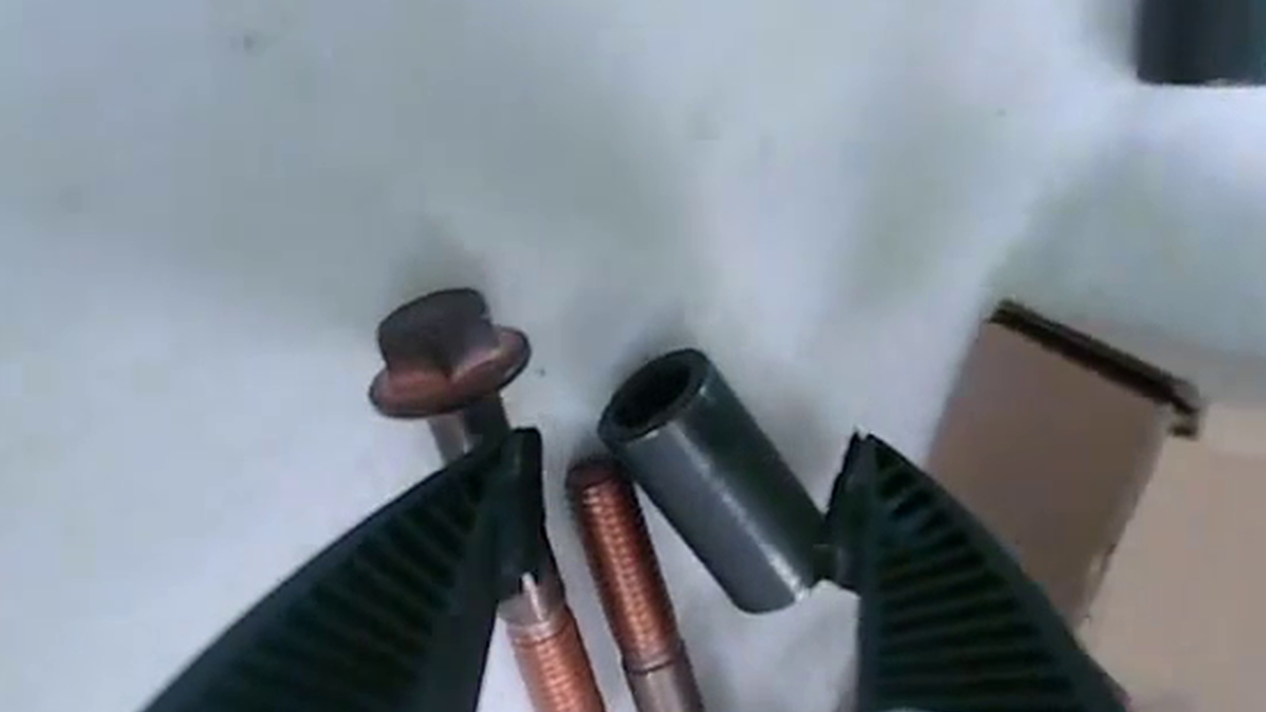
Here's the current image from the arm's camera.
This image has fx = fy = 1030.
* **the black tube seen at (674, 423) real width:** 19 mm
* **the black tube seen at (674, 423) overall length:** 42 mm
